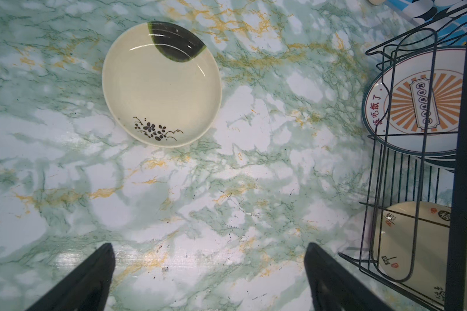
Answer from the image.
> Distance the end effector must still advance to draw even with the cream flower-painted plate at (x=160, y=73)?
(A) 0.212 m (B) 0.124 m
A
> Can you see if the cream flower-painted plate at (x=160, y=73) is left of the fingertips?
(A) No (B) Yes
B
